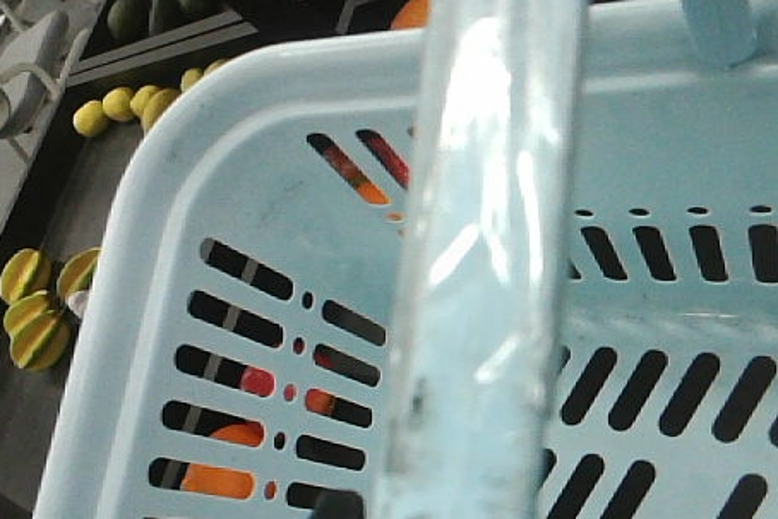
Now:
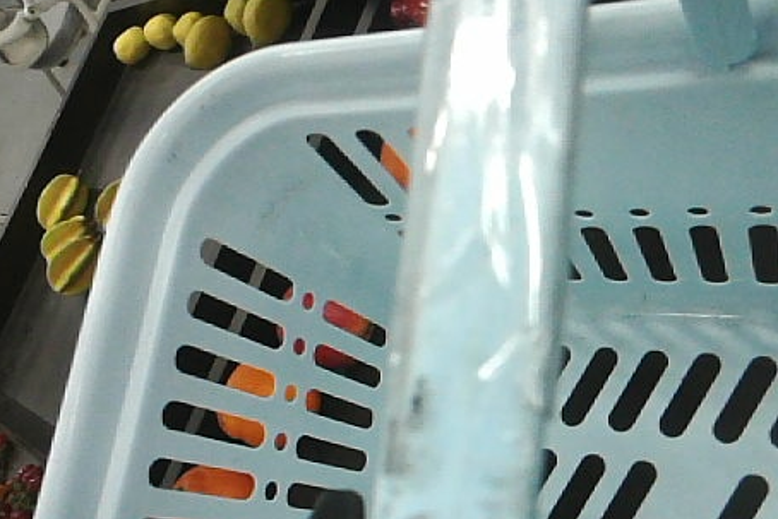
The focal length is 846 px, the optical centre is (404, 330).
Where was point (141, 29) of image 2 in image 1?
[100, 103]
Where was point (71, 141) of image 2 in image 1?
[33, 211]
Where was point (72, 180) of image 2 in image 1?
[35, 254]
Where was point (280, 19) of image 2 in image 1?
hidden
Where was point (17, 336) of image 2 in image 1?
out of view
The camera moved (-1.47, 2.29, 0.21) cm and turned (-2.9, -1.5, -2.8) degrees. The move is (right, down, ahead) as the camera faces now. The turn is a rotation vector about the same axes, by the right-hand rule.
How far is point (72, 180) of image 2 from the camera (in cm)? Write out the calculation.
In image 1: (35, 254)
Lens distortion: small
Corrected for the turn = (35, 254) rotated by (2.9, 1.5, 2.8) degrees = (64, 194)
Parallax in y = 194 - 180 = 14 px
Pixels from centre = 194 - 330 = -136 px
Depth = (focal length * move down - pixels from centre * move ahead) / parallax = (846 * 2.29 - (-136) * 0.21) / 14 = (1937.34 - (-28.56)) / 14 = 1965.9 / 14 = 140.4 cm
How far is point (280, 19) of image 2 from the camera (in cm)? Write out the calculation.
In image 1: hidden, so can't triangulate
Estimated depth: about 116.4 cm
